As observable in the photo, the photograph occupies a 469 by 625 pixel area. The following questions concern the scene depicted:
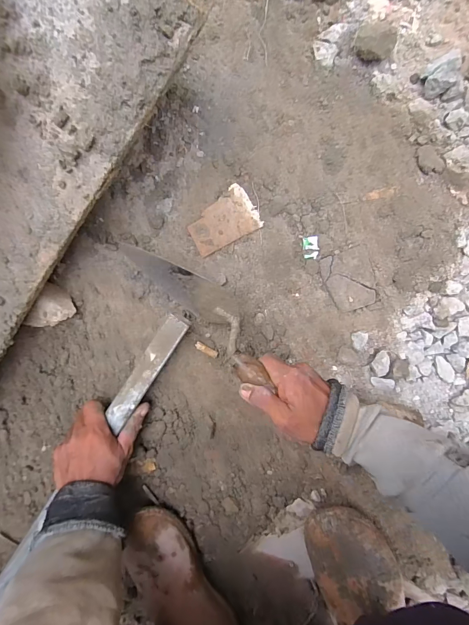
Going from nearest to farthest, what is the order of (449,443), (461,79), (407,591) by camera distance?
(449,443) → (461,79) → (407,591)

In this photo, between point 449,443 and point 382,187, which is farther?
point 382,187

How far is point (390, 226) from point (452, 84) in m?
0.175

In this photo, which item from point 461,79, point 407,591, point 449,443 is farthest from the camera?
point 407,591

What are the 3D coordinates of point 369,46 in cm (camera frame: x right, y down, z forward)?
(16.1, -31.8, 40.2)

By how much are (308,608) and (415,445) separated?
33.9 centimetres

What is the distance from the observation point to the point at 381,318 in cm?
43.9

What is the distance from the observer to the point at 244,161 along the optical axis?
0.456m

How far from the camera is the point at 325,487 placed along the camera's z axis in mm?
457

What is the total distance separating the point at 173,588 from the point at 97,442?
22.2 cm

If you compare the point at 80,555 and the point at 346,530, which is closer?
the point at 80,555

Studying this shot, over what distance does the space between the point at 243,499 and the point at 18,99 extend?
1.794 ft

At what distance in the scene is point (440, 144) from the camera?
421mm

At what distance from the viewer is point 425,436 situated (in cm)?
34.2

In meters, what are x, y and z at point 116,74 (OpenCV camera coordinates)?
(-0.115, -0.230, 0.326)

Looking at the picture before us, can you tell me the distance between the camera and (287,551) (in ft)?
1.560

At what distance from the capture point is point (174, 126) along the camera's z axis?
0.453 metres

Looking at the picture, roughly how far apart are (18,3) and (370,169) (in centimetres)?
41.5

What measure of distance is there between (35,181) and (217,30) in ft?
0.986

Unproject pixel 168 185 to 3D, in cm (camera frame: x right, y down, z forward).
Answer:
(-9.0, -17.4, 46.2)

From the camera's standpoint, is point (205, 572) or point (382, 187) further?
point (205, 572)

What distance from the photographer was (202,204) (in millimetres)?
459

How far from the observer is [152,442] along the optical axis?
1.565 feet
